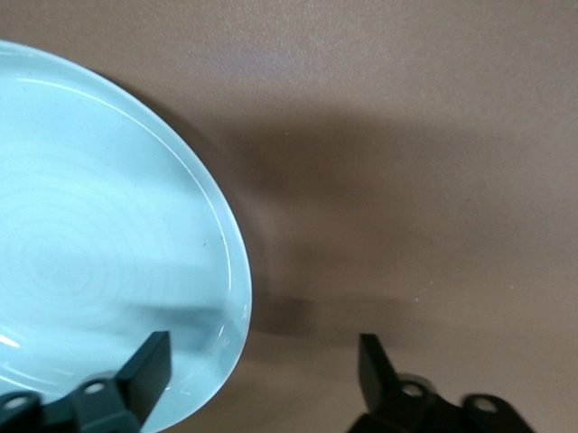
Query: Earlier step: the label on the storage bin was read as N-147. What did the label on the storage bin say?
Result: N-147
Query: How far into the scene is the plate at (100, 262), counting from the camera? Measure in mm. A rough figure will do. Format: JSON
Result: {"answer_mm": 161}
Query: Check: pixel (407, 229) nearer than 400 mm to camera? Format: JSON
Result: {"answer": true}
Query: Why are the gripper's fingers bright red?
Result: The gripper's fingers are not red; they are black.
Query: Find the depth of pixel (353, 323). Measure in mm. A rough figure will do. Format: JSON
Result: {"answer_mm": 170}
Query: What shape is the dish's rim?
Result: The rim is round.
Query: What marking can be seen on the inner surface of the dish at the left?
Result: Faint concentric rings
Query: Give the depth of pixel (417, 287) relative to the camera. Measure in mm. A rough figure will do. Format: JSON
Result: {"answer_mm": 163}
